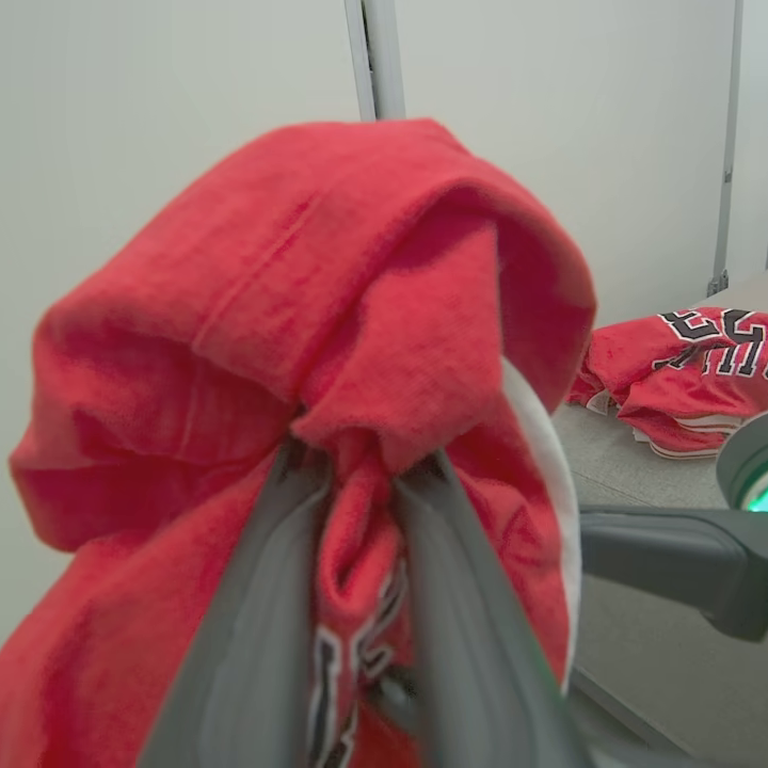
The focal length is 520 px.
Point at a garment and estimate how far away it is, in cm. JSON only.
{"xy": [703, 366], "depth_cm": 46.1}
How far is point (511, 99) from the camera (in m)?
0.826
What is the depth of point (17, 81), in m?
0.475
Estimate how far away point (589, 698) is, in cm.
55.0
